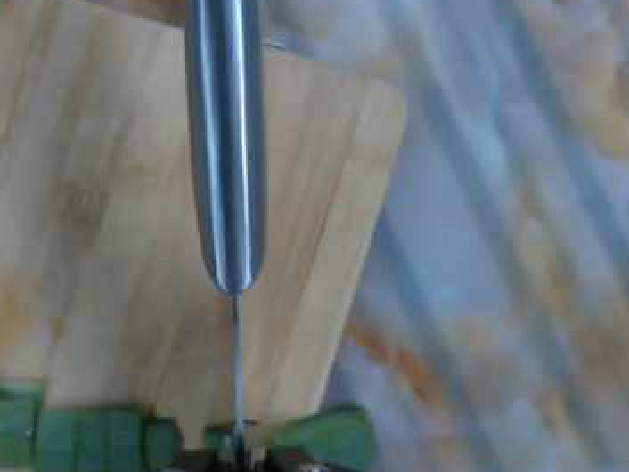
Question: Give me the depth of the point at (465, 170).
Answer: About 32.1 cm.

Question: If I'm looking through this camera, how far away is the point at (310, 307)?
Answer: About 29.7 cm.

Question: Distance of the point at (2, 38) from the lens?
Answer: About 30.2 cm.

Question: Using depth, how far is the point at (173, 328) from the point at (310, 307)?
Answer: About 5.2 cm.

Question: Find the depth of the point at (505, 282).
Answer: About 31.8 cm.

Question: Would you say the point at (173, 328) lies more than 10 cm from where the camera is?
Answer: Yes.

